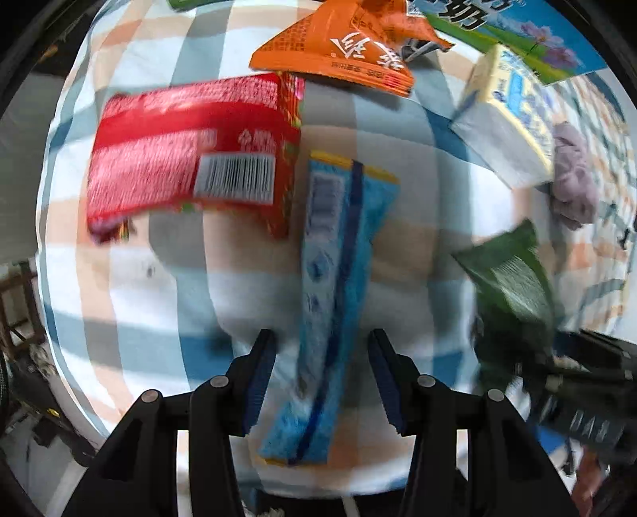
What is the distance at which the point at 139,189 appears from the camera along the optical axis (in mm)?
67

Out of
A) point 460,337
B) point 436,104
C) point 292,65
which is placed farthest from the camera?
point 460,337

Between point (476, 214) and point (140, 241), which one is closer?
point (140, 241)

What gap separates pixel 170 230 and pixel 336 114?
0.296 feet

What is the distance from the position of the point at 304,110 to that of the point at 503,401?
0.456 feet

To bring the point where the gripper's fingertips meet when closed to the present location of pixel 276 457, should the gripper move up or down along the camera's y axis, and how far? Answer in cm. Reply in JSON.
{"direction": "down", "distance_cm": 7.3}

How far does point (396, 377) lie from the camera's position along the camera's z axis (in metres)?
0.076

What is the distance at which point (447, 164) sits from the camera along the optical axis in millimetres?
106

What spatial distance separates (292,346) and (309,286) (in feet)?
0.102

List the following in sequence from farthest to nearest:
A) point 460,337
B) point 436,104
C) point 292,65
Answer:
1. point 460,337
2. point 436,104
3. point 292,65

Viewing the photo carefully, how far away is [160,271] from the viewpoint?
93mm

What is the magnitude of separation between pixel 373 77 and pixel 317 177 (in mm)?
53

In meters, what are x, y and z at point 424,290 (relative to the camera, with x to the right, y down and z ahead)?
(0.052, 0.010, 0.115)

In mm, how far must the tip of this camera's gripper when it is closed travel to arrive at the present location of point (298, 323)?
29

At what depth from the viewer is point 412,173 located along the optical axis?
104mm

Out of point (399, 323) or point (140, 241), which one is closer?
point (140, 241)

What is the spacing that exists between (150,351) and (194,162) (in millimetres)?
97

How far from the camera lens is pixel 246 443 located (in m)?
0.117

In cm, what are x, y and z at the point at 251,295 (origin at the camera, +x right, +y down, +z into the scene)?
(-2.9, 1.0, 10.0)

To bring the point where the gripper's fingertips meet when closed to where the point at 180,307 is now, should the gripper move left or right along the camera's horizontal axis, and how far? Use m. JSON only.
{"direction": "left", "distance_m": 0.064}

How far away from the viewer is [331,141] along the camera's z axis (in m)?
0.097

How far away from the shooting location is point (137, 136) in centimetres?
6.6

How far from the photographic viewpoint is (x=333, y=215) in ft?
0.305

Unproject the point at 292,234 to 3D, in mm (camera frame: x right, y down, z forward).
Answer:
(-12, -15, 101)

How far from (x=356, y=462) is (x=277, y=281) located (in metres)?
0.134

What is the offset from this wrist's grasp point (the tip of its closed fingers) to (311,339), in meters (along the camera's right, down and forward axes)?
(-0.004, -0.006, -0.031)

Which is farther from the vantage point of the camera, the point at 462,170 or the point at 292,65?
the point at 462,170
